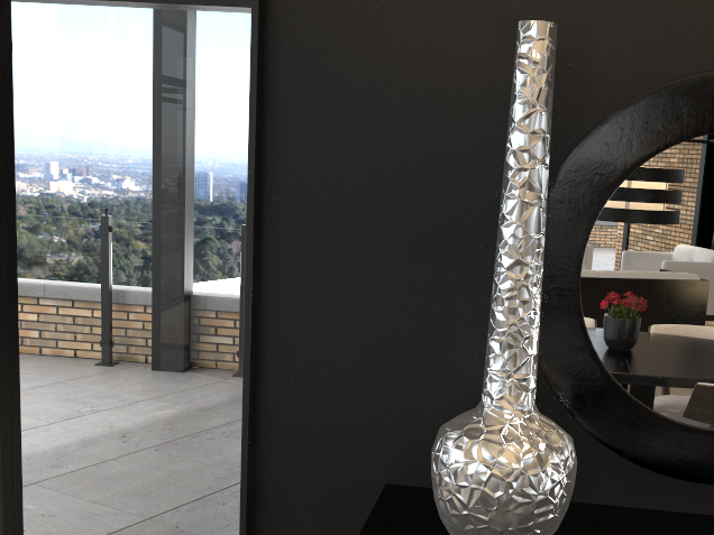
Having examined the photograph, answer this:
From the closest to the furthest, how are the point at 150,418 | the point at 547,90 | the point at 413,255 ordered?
the point at 547,90
the point at 413,255
the point at 150,418

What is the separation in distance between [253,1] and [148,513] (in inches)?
57.2

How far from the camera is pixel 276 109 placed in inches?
106

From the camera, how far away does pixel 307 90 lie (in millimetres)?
2668

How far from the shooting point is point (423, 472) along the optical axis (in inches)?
107

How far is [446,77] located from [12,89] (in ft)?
3.87

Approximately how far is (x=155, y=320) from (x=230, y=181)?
448 mm

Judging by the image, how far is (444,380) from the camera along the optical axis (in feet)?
8.79

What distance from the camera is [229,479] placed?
2.82m

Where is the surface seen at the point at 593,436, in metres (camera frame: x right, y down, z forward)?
(0.63, 0.45, 2.59)

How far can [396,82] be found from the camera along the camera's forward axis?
2.62m

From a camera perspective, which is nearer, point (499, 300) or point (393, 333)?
point (499, 300)

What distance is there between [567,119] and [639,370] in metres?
0.68

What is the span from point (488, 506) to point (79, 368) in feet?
4.33

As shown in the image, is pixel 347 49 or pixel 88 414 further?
pixel 88 414

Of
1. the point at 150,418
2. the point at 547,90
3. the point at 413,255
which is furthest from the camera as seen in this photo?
the point at 150,418

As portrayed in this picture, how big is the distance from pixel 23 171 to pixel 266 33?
0.78 metres

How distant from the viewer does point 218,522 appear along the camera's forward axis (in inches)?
112

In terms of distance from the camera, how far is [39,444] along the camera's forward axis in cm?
292

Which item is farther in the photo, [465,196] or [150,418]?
[150,418]

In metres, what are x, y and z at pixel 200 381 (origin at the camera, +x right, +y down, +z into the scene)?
(-0.44, 0.32, 2.81)

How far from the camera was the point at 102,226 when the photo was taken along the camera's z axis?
9.22ft

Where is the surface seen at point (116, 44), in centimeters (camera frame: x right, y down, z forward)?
(-63, -59, 275)
